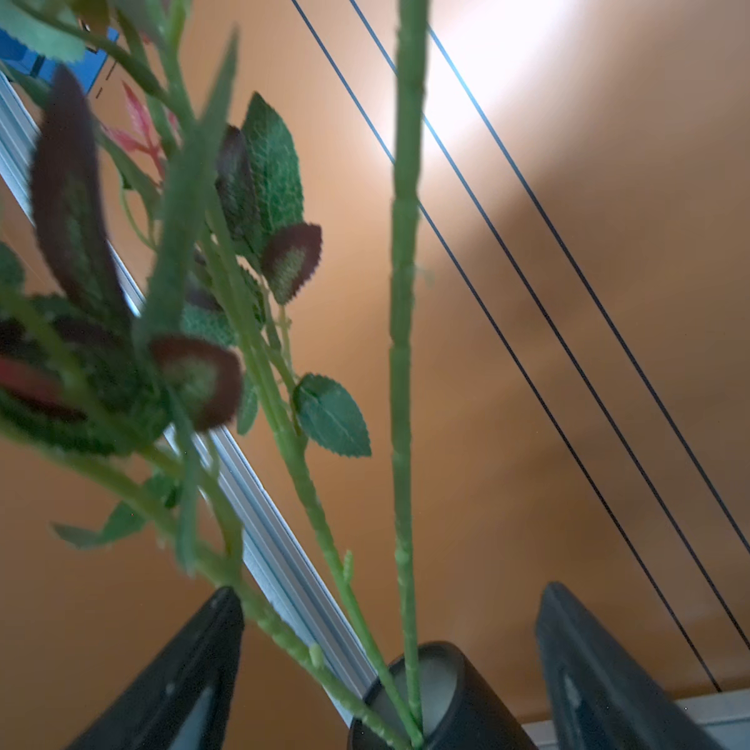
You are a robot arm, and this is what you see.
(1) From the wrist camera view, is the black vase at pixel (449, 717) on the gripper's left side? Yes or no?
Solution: No
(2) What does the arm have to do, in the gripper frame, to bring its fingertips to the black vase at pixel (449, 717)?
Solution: 0.025 meters to the right; 0.124 meters down; 0.038 meters forward
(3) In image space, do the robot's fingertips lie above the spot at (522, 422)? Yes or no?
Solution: No
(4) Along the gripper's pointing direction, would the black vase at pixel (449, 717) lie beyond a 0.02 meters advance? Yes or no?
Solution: Yes
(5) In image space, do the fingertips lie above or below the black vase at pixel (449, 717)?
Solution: Above
